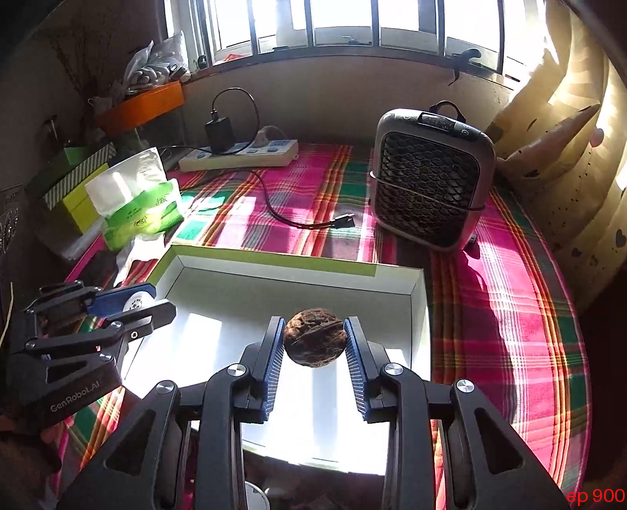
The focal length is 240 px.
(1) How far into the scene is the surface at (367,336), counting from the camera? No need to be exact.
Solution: 18 cm
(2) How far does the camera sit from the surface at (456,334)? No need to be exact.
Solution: 17 cm
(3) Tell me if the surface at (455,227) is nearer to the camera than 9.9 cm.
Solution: No
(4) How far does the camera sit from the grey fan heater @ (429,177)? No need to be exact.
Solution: 19 cm
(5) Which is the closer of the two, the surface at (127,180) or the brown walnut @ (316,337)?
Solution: The brown walnut @ (316,337)
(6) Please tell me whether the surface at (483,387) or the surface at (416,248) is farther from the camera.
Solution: The surface at (416,248)
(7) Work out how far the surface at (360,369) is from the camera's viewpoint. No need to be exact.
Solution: 8 cm
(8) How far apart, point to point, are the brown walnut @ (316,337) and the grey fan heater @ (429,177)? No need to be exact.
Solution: 17 cm
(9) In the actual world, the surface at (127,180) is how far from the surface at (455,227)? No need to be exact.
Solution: 41 cm
